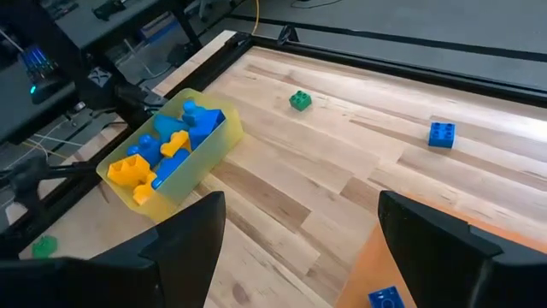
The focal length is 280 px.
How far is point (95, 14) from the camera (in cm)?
91.3
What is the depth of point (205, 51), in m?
0.860
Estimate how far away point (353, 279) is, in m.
0.347
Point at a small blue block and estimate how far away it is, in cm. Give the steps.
Position in the image: (443, 129)
Opposite edges: (440, 146), (443, 123)
Size in the image = sqrt((443 - 440)^2 + (146 - 123)^2) = 23 px
Actual size: about 3.7 cm
Depth = focal length * actual size / size in the image = 280 * 3.7 / 23 = 45.0 cm
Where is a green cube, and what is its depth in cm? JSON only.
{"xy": [301, 99], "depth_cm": 55.9}
